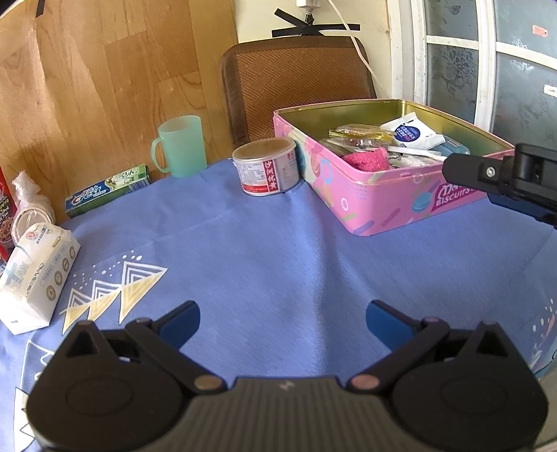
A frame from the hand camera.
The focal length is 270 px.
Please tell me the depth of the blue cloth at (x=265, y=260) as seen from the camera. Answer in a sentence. By my estimate, the blue cloth at (x=265, y=260) is 0.243 m from the camera.
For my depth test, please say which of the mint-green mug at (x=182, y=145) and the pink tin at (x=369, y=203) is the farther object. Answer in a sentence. As for the mint-green mug at (x=182, y=145) and the pink tin at (x=369, y=203), the farther away is the mint-green mug.
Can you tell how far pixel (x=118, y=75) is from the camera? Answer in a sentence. The distance from the camera to pixel (x=118, y=75) is 0.385 m.
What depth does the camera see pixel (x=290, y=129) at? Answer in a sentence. Along the camera's viewing axis, pixel (x=290, y=129) is 0.352 m out.
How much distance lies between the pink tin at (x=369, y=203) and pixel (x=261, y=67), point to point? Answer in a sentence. A straight line from the pink tin at (x=369, y=203) to pixel (x=261, y=67) would be 0.395 m long.
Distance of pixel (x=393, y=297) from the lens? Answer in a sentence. The range from the camera to pixel (x=393, y=297) is 0.189 m.
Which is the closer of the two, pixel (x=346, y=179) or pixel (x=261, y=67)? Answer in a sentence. Of pixel (x=346, y=179) and pixel (x=261, y=67), the one in front from the camera's view is pixel (x=346, y=179).
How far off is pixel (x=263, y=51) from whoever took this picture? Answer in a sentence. The camera is separated from pixel (x=263, y=51) by 0.450 m.
